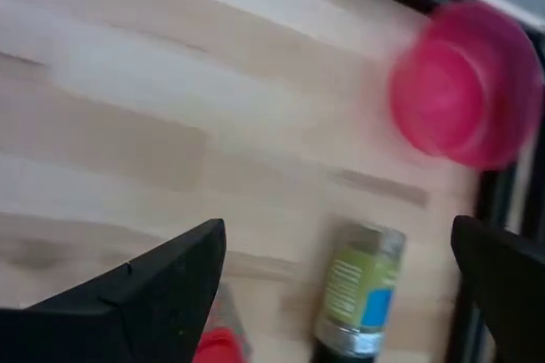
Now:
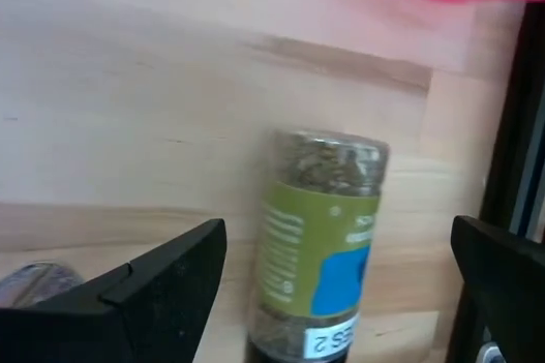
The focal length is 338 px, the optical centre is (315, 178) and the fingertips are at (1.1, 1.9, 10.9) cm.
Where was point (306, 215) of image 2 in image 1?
[362, 266]
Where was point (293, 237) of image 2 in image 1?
[354, 278]
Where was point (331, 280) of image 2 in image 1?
[372, 305]
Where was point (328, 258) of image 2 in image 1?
[372, 291]
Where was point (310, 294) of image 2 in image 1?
[361, 312]
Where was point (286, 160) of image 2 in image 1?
[355, 237]
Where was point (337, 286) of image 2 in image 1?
[375, 310]
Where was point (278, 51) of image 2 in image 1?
[346, 177]
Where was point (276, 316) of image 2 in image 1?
[340, 326]
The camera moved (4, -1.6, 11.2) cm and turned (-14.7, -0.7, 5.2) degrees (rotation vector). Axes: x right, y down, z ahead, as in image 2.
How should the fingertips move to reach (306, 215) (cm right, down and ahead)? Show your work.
Match in image 1: (362, 266)
Lens distortion: small
With the camera's turn undone = (362, 266) rotated by (14.7, 0.7, -5.2) degrees = (368, 173)
Disparity in x = 368 - 306 = 62 px
Pixels from centre = 368 - 315 = 53 px
Depth = (focal length · move right - pixels from centre · move ahead) / disparity = (338 · 4 - 53 · 11.2) / 62 = (1352 - 593.6) / 62 = 758.4 / 62 = 12.2 cm
Right of the camera = (x - centre x) · depth / focal length = (306 - 315) · 12.2 / 338 = -0.3 cm
Down from the camera = (y - centre y) · depth / focal length = (215 - 178) · 12.2 / 338 = 1.3 cm
From the fingertips = (right, down, depth) - fingertips = (-0.3, 1.3, 12.2) - (1.1, 1.9, 10.9) = (-1.4, -0.6, 1.3) cm
Between the fingers? maybe
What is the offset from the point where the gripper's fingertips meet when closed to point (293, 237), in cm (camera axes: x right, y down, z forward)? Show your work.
Match in image 1: (354, 278)
Lens distortion: small
With the camera's turn undone = (354, 278) rotated by (14.7, 0.7, -5.2) degrees = (361, 185)
Disparity in x = 361 - 293 = 68 px
Pixels from centre = 361 - 315 = 46 px
Depth = (focal length · move right - pixels from centre · move ahead) / disparity = (338 · 4 - 46 · 11.2) / 68 = (1352 - 515.2) / 68 = 836.8 / 68 = 12.3 cm
Right of the camera = (x - centre x) · depth / focal length = (293 - 315) · 12.3 / 338 = -0.8 cm
Down from the camera = (y - centre y) · depth / focal length = (237 - 178) · 12.3 / 338 = 2.1 cm
From the fingertips = (right, down, depth) - fingertips = (-0.8, 2.1, 12.3) - (1.1, 1.9, 10.9) = (-1.9, 0.2, 1.4) cm
Between the fingers? maybe
